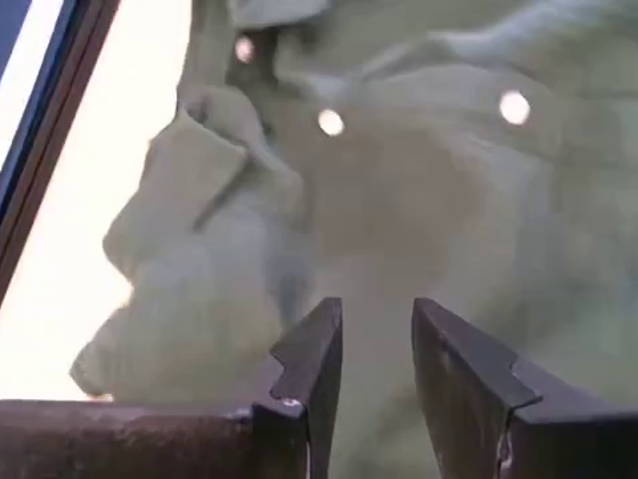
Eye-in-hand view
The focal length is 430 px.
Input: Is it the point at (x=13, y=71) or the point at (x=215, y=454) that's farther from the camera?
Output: the point at (x=13, y=71)
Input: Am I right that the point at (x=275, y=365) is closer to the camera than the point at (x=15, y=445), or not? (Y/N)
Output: N
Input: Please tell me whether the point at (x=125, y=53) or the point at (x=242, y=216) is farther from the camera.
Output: the point at (x=125, y=53)
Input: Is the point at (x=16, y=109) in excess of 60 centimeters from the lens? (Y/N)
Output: N
